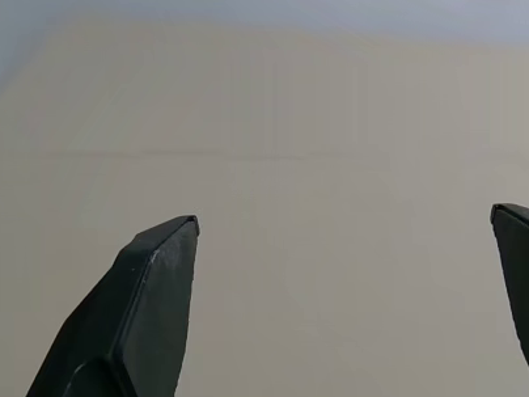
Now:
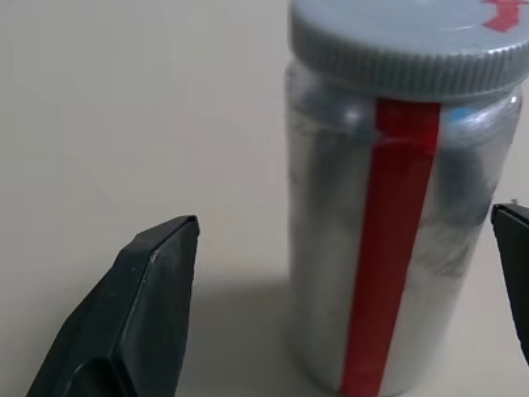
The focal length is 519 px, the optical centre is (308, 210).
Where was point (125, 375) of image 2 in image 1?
on the gripper
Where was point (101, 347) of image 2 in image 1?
on the gripper
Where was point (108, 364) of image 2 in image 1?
on the gripper
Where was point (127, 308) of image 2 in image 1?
on the gripper
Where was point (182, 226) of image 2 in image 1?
on the gripper
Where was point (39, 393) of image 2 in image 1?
on the gripper
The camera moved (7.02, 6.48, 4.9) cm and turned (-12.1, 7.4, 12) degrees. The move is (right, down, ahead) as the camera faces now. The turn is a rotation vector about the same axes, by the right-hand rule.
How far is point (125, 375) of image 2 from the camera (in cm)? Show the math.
Match in image 1: it moves with the camera, so can't triangulate
Depth ≈ 7.8 cm
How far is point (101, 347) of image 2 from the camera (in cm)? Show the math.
Match in image 1: it moves with the camera, so can't triangulate
Depth ≈ 7.7 cm
